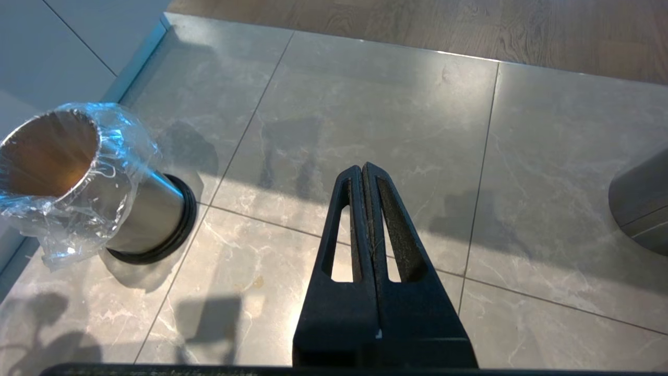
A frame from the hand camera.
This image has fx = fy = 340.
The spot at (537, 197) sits 0.71 m from the camera.
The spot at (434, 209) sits 0.72 m from the camera.
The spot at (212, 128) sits 0.87 m from the camera.
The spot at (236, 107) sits 0.89 m from the camera.
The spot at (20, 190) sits 0.57 m from the camera.
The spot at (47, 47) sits 0.67 m from the camera.
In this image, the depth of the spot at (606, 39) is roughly 0.86 m.
